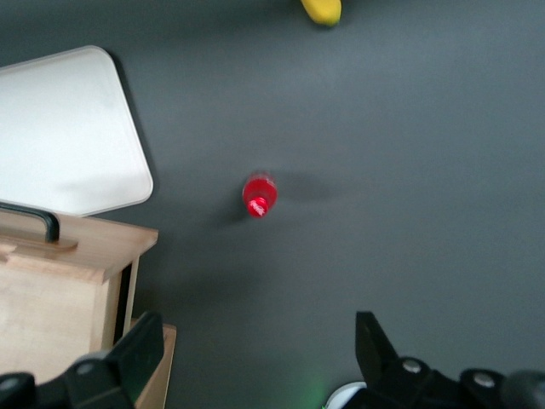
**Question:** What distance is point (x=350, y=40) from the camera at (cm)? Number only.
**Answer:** 56.0

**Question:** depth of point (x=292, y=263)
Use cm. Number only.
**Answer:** 63.7

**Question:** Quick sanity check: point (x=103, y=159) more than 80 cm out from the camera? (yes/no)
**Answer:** no

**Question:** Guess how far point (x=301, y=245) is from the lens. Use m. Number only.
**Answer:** 0.631

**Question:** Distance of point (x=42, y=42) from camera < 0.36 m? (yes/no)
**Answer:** no

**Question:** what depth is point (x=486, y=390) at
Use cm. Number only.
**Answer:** 8.4

